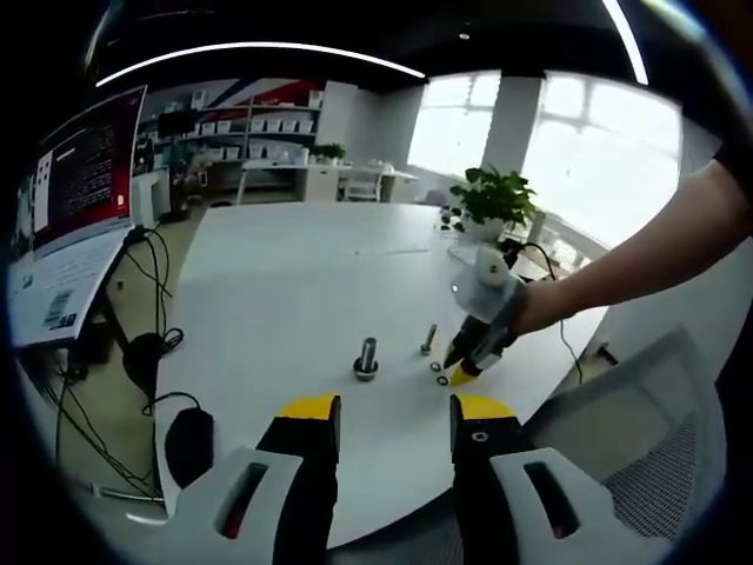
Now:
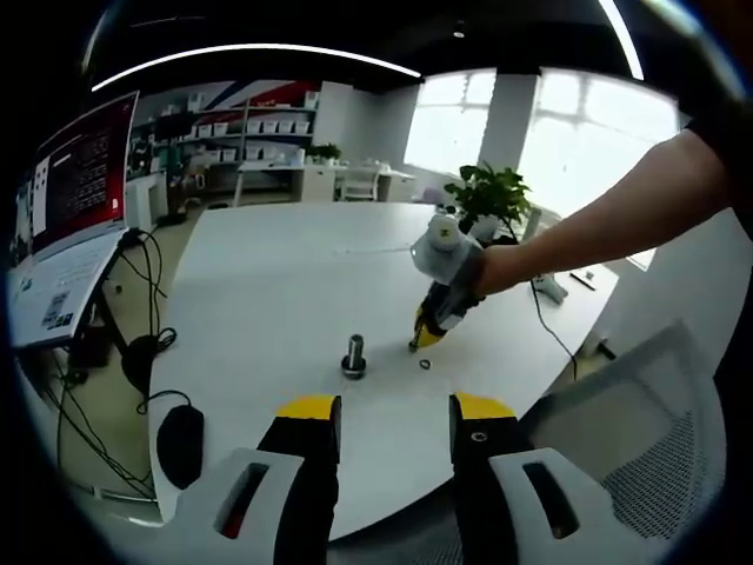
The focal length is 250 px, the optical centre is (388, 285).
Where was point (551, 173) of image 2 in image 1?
[554, 176]
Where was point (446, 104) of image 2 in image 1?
[450, 105]
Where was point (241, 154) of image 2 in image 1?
[245, 153]
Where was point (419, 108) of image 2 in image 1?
[423, 110]
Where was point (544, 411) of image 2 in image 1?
[549, 415]
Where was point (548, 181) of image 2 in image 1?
[552, 185]
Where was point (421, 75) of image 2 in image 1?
[426, 76]
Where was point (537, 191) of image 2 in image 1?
[540, 194]
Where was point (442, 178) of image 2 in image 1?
[447, 179]
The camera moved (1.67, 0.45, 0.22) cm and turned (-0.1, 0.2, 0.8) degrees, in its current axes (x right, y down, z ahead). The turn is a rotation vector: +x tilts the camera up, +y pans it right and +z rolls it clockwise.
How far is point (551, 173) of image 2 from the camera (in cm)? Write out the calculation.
In image 1: (554, 176)
Lens distortion: too large to triangulate
Estimated depth ≈ 219.5 cm
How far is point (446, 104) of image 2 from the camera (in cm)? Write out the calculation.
In image 1: (450, 105)
Lens distortion: too large to triangulate
Estimated depth ≈ 330.2 cm
